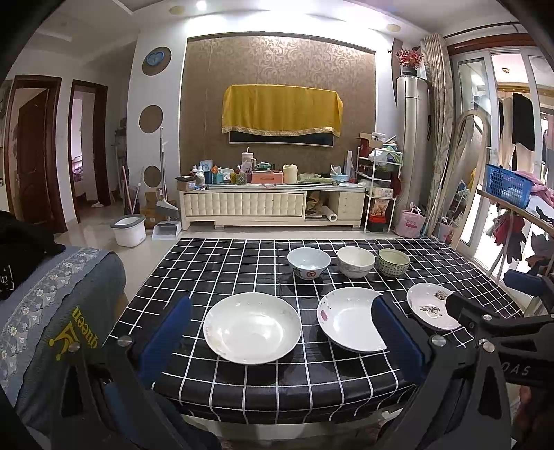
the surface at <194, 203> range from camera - 178.7 centimeters
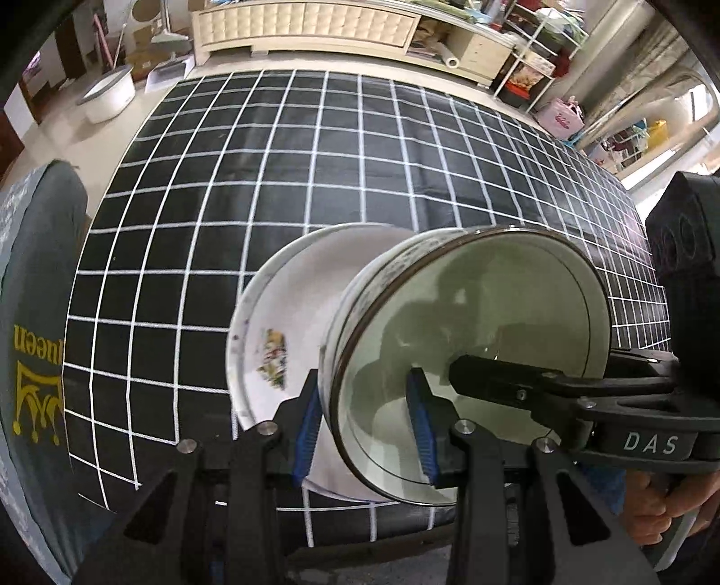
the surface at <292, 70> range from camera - 30.2 centimeters
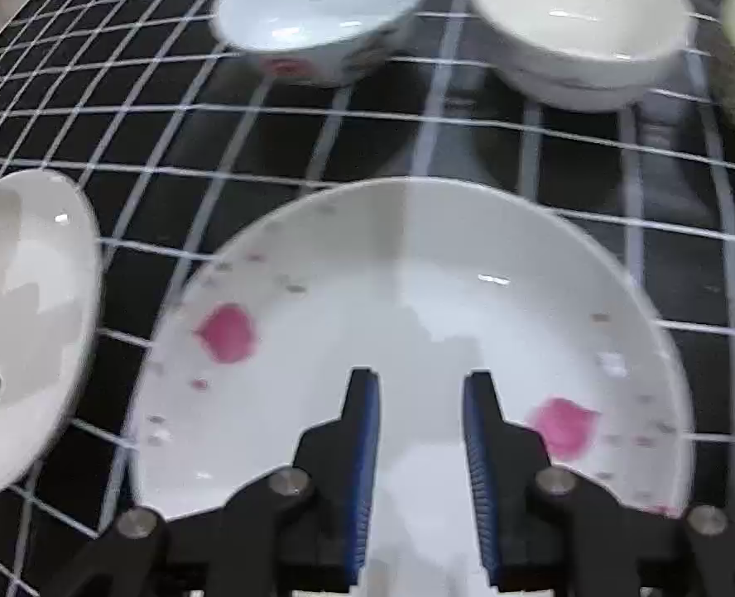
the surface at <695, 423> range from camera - 16.4 centimeters
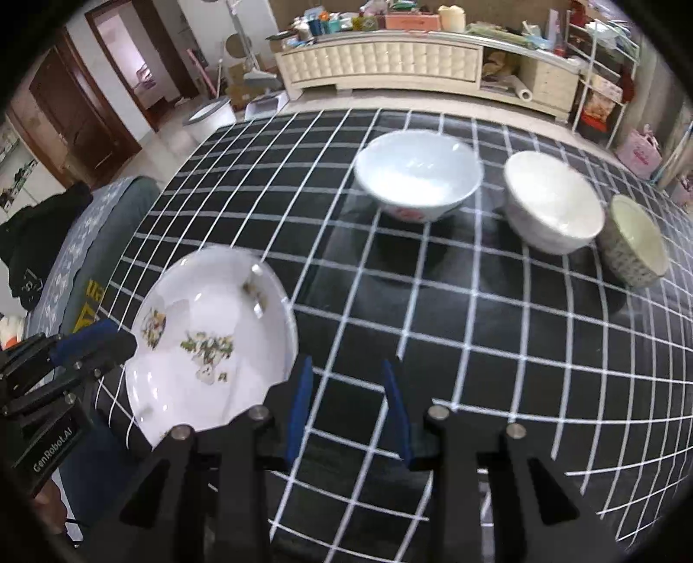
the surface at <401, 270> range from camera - 22.6 centimeters
